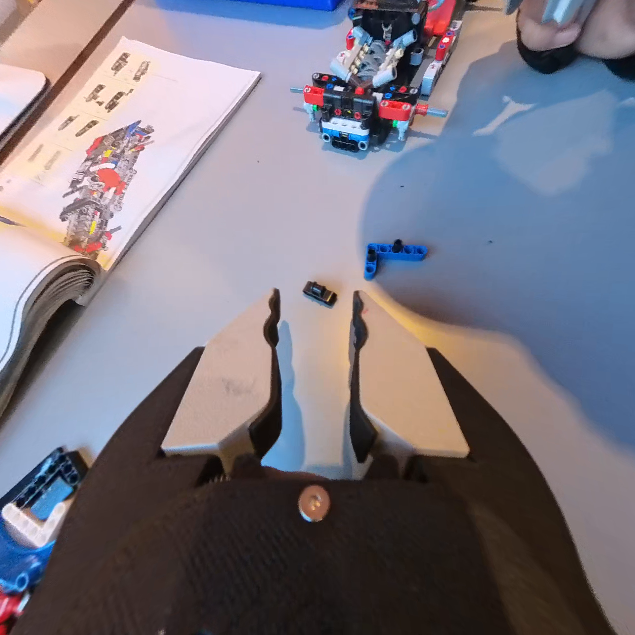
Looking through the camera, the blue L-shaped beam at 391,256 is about 181 millimetres away.
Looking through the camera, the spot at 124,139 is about 263 millimetres away.
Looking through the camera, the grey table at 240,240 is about 209 millimetres away.
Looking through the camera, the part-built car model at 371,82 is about 198 millimetres away.
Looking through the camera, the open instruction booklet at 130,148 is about 256 millimetres away.
